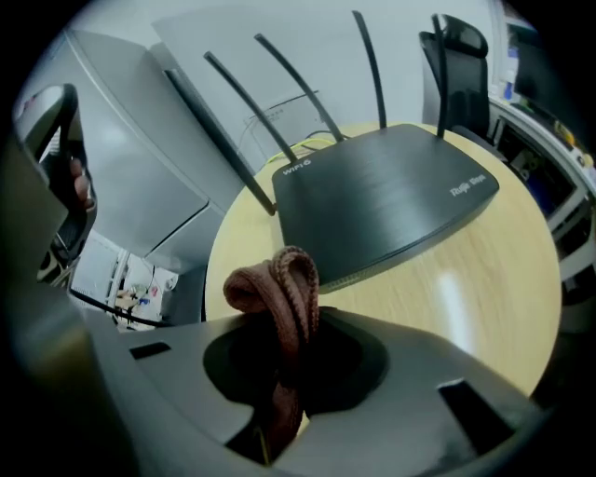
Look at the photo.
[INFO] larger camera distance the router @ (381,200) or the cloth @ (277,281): router
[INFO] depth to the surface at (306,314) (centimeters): 8
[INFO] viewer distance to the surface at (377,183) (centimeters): 12
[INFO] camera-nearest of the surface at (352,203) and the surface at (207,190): surface at (352,203)
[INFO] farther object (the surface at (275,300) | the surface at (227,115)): surface at (227,115)
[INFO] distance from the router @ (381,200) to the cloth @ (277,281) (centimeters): 11
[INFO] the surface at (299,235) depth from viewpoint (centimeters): 13
